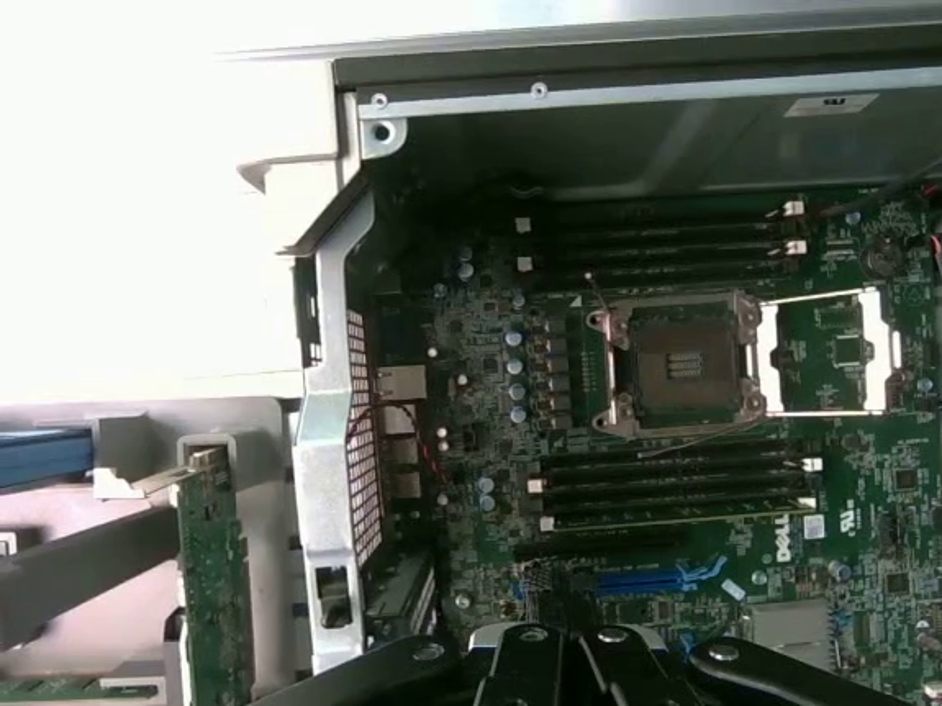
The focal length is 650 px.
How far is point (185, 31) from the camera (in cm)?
36.0
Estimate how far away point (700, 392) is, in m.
0.350
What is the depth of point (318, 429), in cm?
20.5
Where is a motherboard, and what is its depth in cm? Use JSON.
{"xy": [672, 400], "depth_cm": 34.9}
